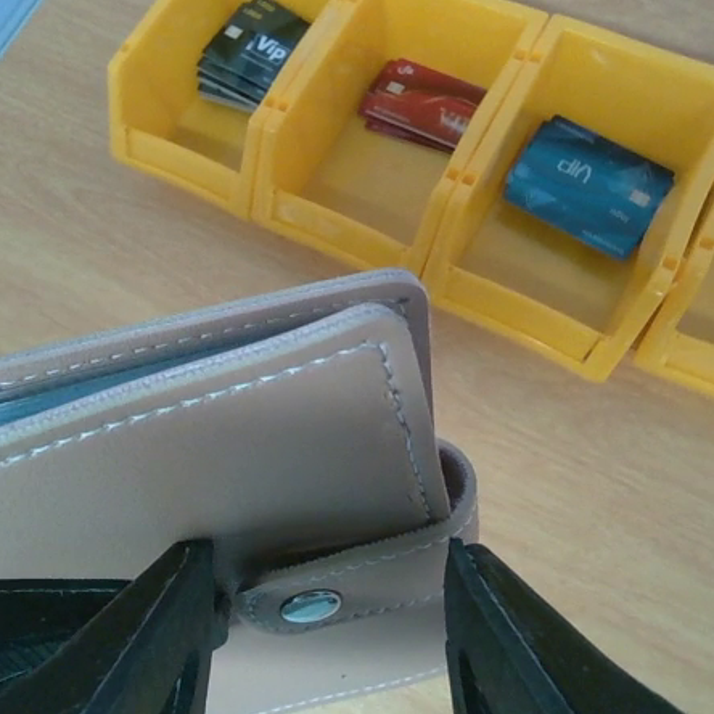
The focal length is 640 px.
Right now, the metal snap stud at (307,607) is 0.3 in from the gripper tips.
